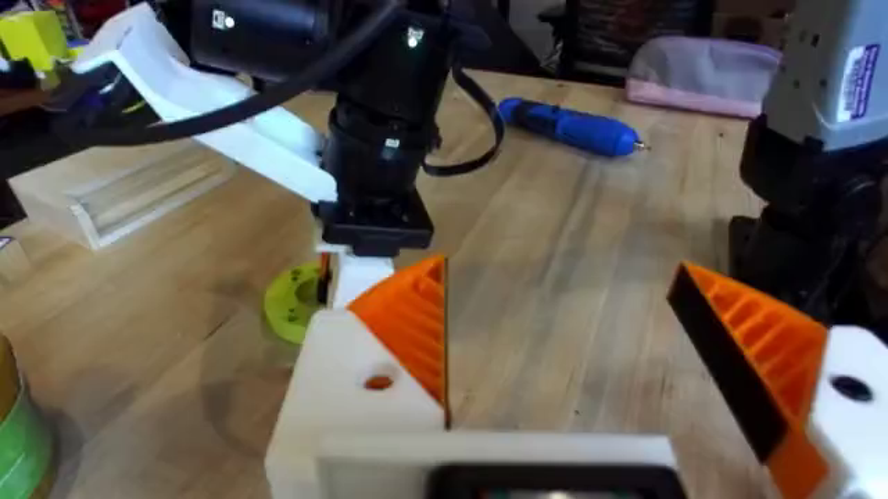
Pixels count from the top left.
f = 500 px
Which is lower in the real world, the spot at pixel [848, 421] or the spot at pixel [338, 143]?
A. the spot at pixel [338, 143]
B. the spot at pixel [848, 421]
A
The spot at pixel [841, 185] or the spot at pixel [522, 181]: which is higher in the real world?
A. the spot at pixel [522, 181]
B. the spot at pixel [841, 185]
B
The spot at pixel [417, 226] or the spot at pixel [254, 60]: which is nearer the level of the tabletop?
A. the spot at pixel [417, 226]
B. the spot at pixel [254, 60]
A
